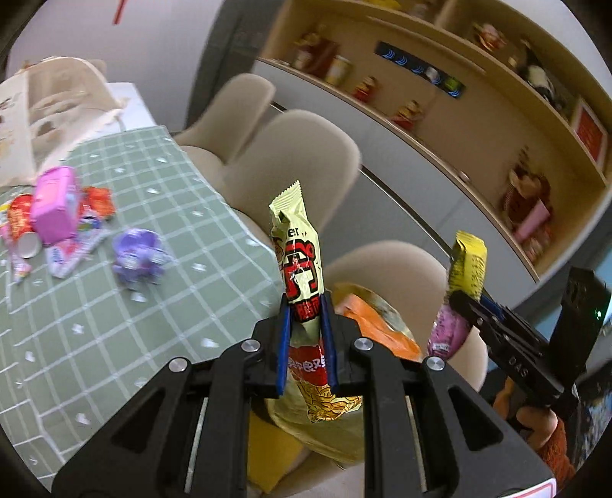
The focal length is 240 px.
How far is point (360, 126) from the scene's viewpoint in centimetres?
80.4

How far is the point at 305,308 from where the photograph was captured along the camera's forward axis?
109 millimetres

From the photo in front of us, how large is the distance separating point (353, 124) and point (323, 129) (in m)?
0.23

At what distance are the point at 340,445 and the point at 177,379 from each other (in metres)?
0.28

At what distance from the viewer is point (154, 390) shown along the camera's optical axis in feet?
0.16

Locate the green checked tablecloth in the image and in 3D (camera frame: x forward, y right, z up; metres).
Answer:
(114, 307), at (0.211, -0.231, -0.076)

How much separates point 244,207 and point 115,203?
1.957 ft

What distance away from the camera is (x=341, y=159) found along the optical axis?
63.9cm

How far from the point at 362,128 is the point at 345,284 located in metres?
0.69

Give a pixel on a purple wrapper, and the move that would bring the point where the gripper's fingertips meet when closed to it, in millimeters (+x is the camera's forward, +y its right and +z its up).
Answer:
[140,255], offset (96, -191, 23)

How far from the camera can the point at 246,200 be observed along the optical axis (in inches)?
33.86

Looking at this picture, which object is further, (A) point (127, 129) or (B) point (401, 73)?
(B) point (401, 73)

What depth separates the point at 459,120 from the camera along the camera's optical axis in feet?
2.43

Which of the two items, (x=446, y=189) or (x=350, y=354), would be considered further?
(x=446, y=189)

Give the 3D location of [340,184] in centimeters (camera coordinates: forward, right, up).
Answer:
(64.1, 10.4, 16.9)

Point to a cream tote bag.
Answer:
(50, 115)

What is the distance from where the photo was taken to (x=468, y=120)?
713 millimetres

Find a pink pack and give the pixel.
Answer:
[54,209]

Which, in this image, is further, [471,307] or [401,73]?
[401,73]

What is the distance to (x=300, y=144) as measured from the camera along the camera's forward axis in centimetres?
69.8

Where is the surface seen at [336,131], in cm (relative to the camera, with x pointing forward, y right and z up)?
(65.7, 10.1, 34.8)
